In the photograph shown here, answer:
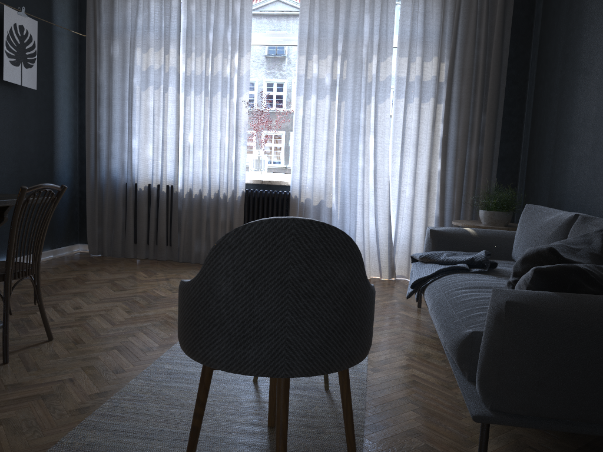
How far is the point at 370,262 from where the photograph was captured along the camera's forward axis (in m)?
4.80

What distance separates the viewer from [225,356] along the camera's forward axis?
1.47m

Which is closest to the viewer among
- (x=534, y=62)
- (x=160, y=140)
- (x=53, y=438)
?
(x=53, y=438)

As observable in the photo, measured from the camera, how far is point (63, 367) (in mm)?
2357

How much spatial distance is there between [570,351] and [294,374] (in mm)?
791

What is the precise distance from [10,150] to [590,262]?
4315 mm

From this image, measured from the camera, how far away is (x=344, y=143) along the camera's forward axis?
471cm

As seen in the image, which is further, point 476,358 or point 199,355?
point 476,358

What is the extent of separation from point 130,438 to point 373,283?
3035 millimetres

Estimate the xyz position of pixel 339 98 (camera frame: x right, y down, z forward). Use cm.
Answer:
(34, -121, 466)

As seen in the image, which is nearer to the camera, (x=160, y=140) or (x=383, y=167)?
(x=383, y=167)

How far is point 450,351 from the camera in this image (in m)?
1.98

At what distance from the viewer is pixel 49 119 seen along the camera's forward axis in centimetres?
483

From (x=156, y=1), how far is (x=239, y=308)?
4.32 m

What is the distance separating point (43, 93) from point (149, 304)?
8.21 ft

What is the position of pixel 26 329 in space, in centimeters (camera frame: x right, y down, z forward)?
(-151, 52, 286)

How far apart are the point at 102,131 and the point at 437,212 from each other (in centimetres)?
329

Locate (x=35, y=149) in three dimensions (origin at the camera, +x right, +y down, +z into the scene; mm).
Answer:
(-2370, -754, 4654)

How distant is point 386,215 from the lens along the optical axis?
4.72m

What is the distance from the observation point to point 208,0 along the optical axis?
4735 mm

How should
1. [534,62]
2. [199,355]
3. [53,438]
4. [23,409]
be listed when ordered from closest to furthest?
[199,355] < [53,438] < [23,409] < [534,62]

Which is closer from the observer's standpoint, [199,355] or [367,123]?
[199,355]

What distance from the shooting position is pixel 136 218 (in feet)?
16.8
